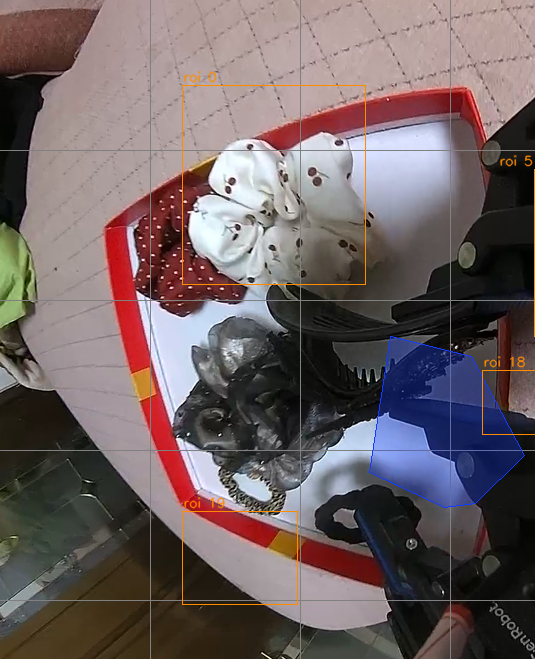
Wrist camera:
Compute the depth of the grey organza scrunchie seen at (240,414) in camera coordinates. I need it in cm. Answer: 16.9 cm
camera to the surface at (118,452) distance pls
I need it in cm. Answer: 44.6 cm
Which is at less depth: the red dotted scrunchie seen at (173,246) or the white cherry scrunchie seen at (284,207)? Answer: The white cherry scrunchie
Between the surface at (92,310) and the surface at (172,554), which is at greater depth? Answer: The surface at (172,554)
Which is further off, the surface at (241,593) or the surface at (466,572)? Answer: The surface at (241,593)
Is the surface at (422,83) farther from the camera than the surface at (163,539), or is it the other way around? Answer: The surface at (163,539)
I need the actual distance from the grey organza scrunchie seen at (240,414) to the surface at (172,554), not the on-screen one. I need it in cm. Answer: 74.5 cm
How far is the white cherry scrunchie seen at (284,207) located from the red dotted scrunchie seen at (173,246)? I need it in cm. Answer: 8.2 cm
